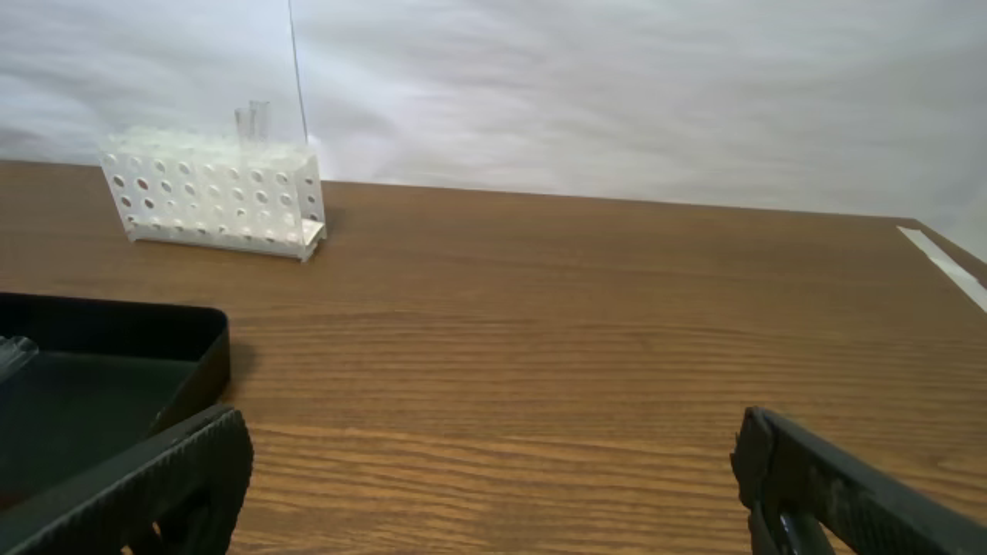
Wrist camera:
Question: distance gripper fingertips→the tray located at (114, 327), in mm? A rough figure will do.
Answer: 343 mm.

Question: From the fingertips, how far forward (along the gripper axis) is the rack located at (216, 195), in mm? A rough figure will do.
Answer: 347 mm.

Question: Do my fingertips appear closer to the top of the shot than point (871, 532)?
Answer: Yes.

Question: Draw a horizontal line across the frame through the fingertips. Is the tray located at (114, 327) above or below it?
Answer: Above.

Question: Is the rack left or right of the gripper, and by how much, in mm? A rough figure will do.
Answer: Left by 248 mm.

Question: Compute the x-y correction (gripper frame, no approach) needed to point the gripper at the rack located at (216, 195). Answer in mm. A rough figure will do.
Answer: Left by 248 mm; down by 68 mm.

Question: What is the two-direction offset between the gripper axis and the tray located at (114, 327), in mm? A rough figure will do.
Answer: Left by 254 mm; down by 111 mm.

